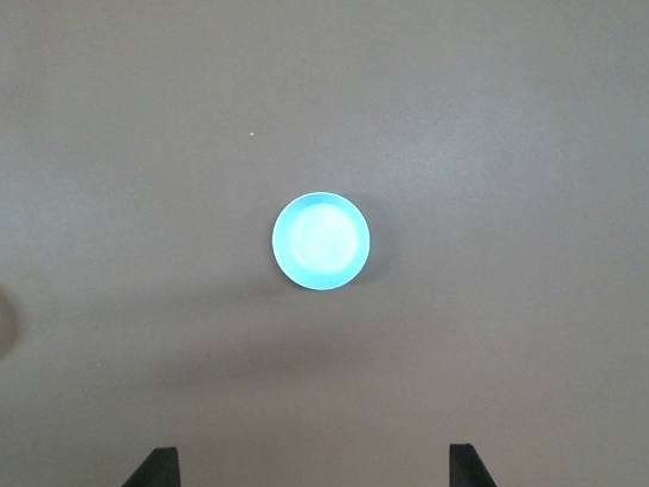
Q: Measure the width of the blue bowl at x=322, y=242 from the image. [cm]
A: 12 cm.
Q: Depth to the blue bowl at x=322, y=242, please. [cm]
A: 61 cm.
